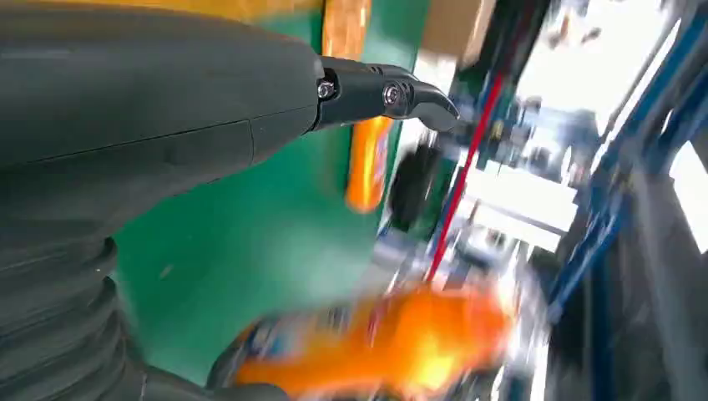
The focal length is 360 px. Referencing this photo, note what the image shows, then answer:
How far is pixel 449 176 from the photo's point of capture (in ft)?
10.15
